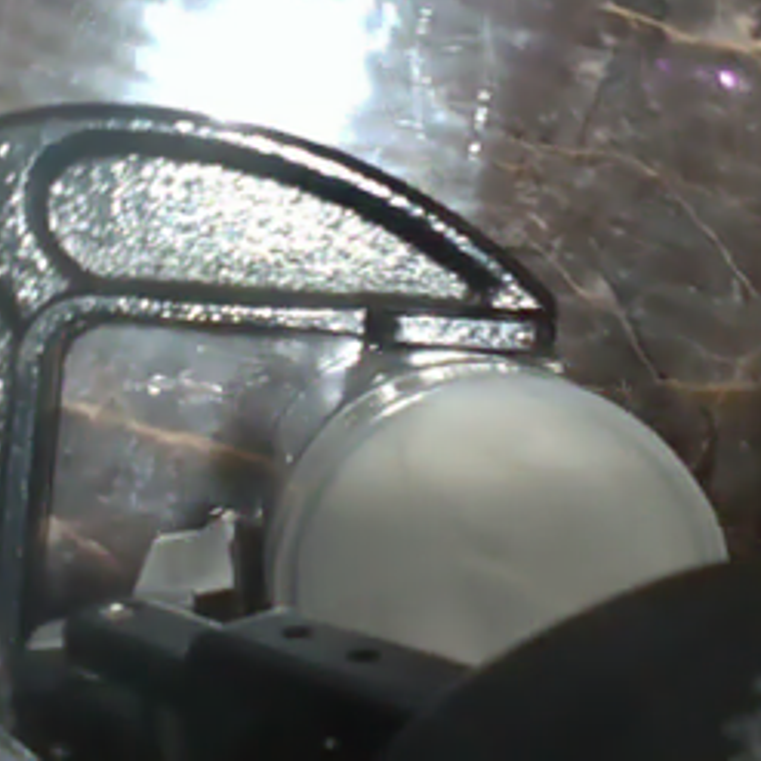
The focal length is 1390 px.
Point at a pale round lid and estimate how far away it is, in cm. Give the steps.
Position in the image: (491, 500)
Edges: (274, 593), (651, 433)
Size in the image = √((651 - 274)² + (593 - 433)²) = 410 px
True size ≈ 6.2 cm
Distance = focal length × true size / size in the image = 1390 × 6.2 / 410 = 21.0 cm
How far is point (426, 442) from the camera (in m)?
0.21
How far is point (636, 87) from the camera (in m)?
0.28
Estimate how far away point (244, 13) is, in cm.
28.0
